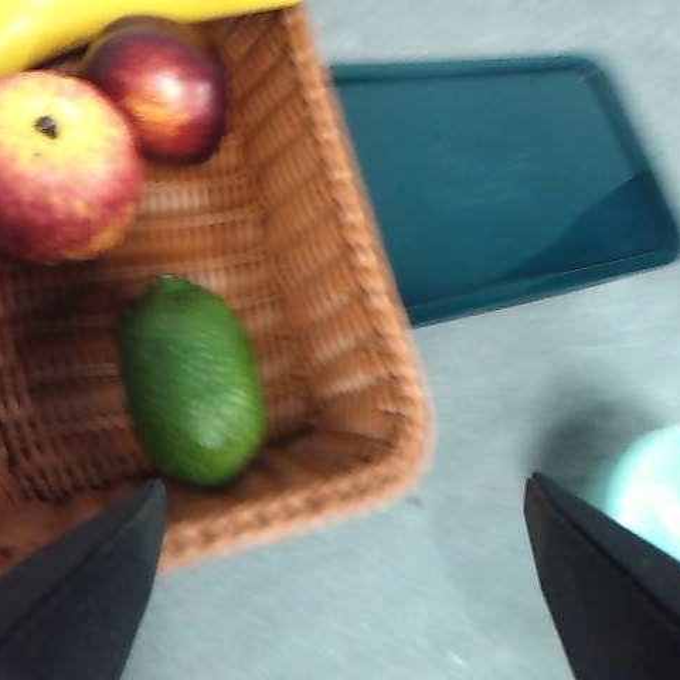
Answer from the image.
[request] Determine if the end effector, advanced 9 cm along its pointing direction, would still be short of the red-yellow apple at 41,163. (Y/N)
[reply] Y
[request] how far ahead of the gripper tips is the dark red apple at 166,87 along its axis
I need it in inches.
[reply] 7.3 in
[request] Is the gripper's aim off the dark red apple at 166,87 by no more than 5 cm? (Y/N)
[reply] N
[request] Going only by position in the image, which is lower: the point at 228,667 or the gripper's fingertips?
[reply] the point at 228,667
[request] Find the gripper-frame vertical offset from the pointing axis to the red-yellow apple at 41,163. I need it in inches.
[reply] up by 1.9 in
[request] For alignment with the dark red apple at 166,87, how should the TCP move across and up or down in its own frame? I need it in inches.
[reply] left by 3.0 in / up by 3.0 in
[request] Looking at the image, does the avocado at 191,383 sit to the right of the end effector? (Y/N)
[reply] N
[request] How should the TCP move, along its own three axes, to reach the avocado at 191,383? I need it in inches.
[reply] left by 2.3 in / down by 1.1 in / forward by 4.5 in
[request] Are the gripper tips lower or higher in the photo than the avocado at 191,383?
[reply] lower
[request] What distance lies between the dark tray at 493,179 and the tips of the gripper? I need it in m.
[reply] 0.315 m
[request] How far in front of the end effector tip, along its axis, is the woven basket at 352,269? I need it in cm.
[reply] 17.3 cm
